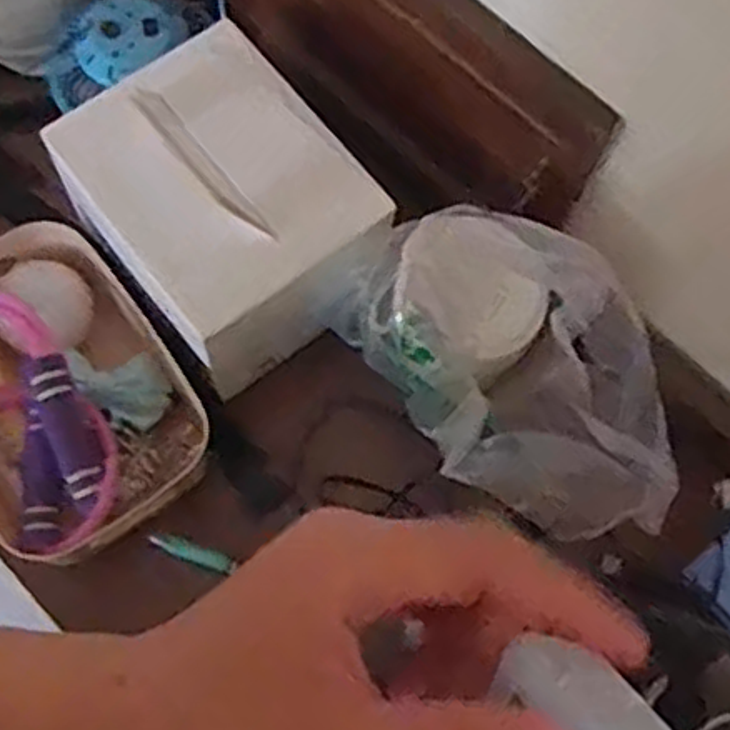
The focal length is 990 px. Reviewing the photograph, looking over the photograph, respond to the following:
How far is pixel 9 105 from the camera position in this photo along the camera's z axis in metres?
0.750

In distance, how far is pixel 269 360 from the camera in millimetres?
672

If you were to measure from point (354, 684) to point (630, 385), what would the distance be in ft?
0.778

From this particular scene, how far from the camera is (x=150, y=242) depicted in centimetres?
60.9

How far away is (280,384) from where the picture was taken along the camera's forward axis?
68.7cm

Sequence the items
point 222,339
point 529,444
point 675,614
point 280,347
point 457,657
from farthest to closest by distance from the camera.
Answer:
point 280,347
point 222,339
point 675,614
point 529,444
point 457,657

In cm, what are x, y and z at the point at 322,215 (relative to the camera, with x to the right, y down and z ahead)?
(-2.5, -8.8, 58.3)

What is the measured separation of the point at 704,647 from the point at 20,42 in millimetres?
632

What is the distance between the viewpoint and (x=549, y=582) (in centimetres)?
23.9

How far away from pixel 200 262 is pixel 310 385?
133 mm

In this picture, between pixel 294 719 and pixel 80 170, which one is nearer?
pixel 294 719

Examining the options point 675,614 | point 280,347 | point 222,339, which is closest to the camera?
point 675,614

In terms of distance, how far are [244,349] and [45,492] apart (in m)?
0.149

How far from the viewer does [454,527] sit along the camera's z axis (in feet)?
0.776

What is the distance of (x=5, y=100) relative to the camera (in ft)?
2.471

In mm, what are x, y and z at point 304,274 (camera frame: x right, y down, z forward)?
(-36, -54, 587)

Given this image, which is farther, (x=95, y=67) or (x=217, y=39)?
(x=95, y=67)

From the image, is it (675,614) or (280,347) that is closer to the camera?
(675,614)

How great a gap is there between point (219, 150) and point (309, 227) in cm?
10.4

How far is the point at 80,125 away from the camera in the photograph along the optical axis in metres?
0.613

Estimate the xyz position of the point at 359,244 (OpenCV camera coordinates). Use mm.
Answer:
(-4, -72, 588)

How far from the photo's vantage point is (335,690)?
0.773 feet

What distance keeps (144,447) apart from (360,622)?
40.9 centimetres
